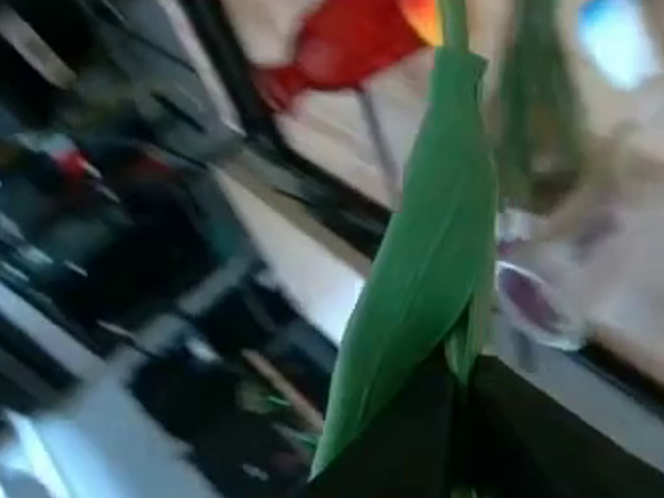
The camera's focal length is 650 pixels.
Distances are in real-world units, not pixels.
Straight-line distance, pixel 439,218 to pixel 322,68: 33.8 cm.
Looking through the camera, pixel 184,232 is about 502.0 cm away.
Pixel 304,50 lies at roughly 41.2 cm from the camera.
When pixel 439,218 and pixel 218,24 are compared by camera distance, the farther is pixel 218,24.
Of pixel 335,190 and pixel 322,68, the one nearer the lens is pixel 322,68.
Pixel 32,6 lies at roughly 26.8 cm from the camera.
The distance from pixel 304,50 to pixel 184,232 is 473.2 cm.
